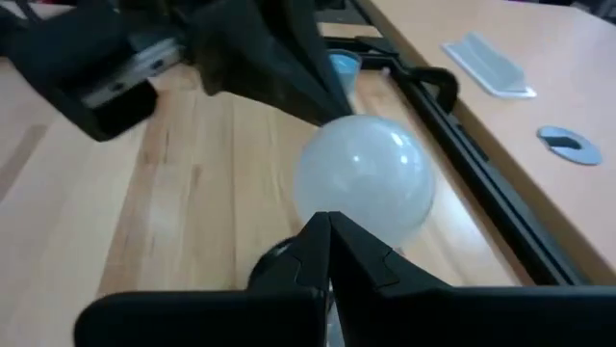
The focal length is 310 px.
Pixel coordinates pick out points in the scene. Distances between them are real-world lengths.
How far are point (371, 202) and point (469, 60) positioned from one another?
1.707 ft

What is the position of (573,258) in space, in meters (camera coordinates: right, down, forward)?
(0.249, 0.082, 0.289)

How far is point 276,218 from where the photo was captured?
0.271m

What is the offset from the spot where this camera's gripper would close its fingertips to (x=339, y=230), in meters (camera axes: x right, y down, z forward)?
(-0.001, -0.002, -0.021)

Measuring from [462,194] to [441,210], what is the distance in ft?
0.129

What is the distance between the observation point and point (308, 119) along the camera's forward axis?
156mm

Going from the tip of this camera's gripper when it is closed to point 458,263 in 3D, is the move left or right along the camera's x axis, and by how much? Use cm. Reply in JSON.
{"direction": "right", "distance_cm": 11.7}

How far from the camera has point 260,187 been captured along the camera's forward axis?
0.961 feet

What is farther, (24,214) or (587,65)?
(587,65)

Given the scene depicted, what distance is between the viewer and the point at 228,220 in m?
0.263

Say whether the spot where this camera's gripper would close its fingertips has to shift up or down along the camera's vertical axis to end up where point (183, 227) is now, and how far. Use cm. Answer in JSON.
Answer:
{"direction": "down", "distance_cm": 2.7}

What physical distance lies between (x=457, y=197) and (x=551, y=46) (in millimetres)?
585

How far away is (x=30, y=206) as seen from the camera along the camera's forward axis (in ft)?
0.813

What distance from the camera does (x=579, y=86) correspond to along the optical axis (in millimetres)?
533

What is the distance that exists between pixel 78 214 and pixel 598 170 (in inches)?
21.35

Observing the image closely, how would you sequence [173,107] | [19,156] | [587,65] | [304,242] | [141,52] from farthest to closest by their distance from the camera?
[587,65] > [173,107] > [19,156] > [141,52] > [304,242]

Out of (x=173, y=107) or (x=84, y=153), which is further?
(x=173, y=107)

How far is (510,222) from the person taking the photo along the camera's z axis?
0.922 feet

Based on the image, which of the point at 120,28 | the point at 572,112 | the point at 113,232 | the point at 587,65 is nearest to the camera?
the point at 120,28

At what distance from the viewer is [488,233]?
28.8 centimetres

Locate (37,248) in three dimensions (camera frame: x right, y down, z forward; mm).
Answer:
(-195, 56, 225)

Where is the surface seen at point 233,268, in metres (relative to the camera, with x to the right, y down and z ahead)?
(-0.054, 0.072, 0.234)

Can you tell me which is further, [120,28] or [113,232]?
[113,232]

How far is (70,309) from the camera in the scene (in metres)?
0.199

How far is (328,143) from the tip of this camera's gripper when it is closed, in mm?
37

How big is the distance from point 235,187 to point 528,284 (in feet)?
0.862

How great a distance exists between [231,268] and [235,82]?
13.9cm
